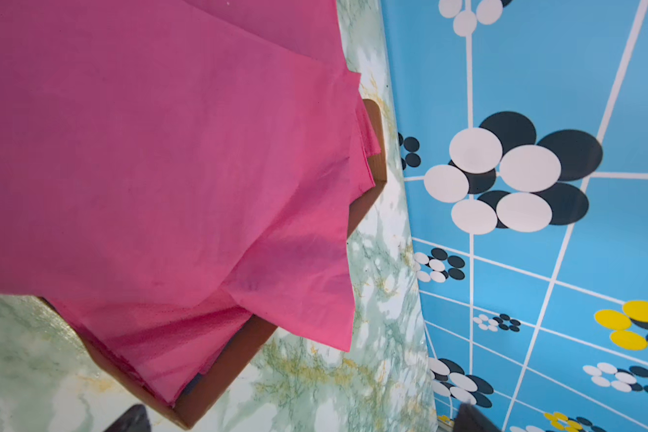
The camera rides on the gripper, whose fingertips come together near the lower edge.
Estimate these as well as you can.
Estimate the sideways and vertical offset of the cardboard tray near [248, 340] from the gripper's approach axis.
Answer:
Go 2.8 cm left and 4.9 cm down.
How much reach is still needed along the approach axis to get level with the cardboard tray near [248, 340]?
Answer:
Still 8.2 cm.
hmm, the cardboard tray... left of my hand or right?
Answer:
My answer: left.
